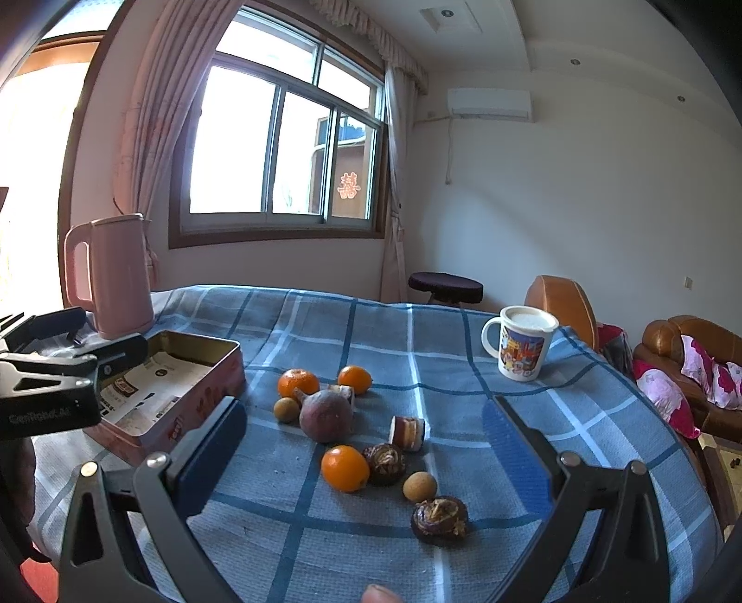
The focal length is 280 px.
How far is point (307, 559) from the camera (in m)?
0.14
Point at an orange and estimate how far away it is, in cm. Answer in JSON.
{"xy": [346, 470], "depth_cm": 19.6}
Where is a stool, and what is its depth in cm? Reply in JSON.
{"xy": [449, 290], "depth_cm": 209.3}
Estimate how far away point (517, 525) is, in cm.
15.8
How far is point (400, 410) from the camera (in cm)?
31.7
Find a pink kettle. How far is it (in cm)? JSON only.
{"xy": [119, 302], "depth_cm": 38.6}
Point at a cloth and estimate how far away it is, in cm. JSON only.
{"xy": [282, 536], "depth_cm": 15.1}
